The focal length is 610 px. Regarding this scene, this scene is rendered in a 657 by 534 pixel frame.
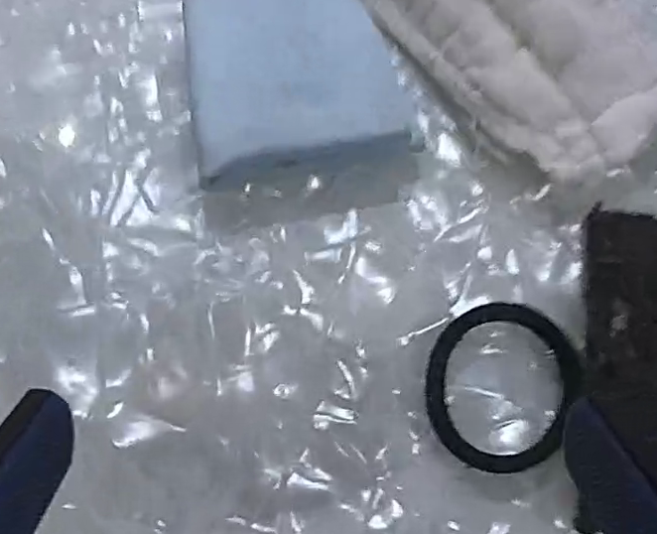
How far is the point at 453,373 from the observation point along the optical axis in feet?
0.556

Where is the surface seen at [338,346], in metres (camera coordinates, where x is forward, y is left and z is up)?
(0.172, -0.003, -0.023)

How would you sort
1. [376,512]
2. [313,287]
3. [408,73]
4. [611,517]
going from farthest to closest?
[408,73] → [313,287] → [376,512] → [611,517]

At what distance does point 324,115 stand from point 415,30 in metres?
0.054

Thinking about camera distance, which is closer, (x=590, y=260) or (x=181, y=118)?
(x=590, y=260)

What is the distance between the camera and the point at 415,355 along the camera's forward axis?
0.562ft

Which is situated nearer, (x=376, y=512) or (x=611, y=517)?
(x=611, y=517)

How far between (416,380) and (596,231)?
7.2cm

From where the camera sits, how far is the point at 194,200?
0.186m

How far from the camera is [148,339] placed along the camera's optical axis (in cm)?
17.0

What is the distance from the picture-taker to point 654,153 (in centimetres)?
20.0

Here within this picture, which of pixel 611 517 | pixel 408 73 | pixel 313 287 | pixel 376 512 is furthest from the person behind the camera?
pixel 408 73

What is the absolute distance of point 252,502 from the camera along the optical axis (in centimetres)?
15.5

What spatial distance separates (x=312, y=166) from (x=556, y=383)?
3.99 inches

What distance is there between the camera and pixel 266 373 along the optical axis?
0.551 ft

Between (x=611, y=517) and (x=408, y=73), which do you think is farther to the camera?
(x=408, y=73)

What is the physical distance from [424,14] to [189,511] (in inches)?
7.05

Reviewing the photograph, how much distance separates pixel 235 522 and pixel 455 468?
0.061 m

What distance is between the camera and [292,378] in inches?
6.60

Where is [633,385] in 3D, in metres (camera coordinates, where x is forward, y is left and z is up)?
(0.157, -0.087, -0.035)

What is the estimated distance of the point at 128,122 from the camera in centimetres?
19.6

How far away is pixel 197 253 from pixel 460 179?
87mm

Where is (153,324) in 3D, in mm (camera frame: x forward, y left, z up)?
(172, 51, -17)
